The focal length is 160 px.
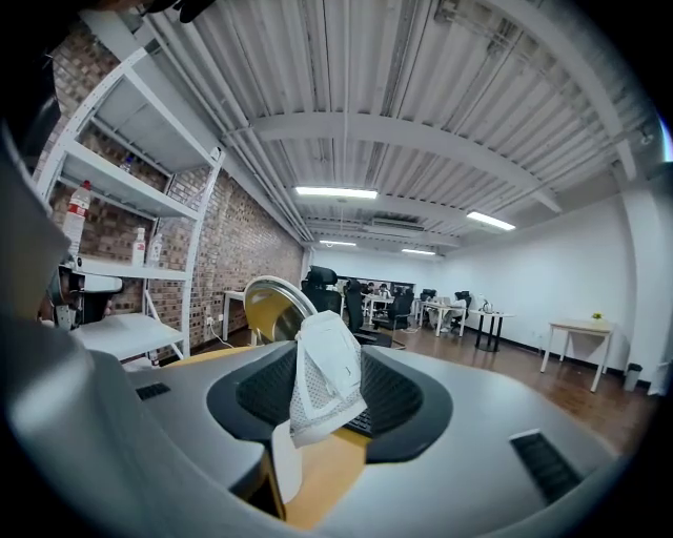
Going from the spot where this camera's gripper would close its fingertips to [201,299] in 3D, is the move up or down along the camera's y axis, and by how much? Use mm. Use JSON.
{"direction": "down", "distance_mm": 324}

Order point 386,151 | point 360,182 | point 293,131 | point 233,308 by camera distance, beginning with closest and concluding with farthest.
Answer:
point 293,131 → point 386,151 → point 233,308 → point 360,182

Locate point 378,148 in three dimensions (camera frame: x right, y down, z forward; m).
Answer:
(0.616, -1.645, 1.823)

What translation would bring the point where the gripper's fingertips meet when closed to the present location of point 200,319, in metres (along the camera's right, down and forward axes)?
(-1.610, 0.573, 1.444)

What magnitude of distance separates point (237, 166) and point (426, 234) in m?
4.747

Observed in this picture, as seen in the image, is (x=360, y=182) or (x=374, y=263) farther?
(x=374, y=263)

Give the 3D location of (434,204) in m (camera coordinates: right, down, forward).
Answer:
(2.122, -1.344, 2.844)

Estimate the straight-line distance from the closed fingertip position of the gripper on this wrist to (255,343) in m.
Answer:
2.283

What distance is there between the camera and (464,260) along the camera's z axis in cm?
380.6

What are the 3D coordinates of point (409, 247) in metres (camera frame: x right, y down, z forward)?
(2.329, -0.647, 4.524)

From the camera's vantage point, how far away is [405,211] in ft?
9.541

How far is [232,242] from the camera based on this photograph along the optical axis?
81.75 inches

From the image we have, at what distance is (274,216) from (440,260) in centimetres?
492.0

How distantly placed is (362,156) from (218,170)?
190.5cm

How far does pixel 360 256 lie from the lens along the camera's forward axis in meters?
4.748

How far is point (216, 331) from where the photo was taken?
1.822m

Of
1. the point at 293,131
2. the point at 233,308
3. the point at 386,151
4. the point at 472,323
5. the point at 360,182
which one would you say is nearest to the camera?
the point at 293,131

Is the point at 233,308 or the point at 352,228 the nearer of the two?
the point at 233,308

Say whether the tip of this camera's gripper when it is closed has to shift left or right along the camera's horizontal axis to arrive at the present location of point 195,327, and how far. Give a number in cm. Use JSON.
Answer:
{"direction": "left", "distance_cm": 162.2}

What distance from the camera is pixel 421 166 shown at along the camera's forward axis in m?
1.967

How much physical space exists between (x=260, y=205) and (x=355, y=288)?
2.249 metres

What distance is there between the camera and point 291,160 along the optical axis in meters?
2.204

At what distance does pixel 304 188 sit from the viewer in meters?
2.069

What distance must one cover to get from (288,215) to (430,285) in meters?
4.572

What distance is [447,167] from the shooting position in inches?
72.08

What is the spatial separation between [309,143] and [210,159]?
1511mm

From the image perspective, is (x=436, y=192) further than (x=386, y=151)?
Yes
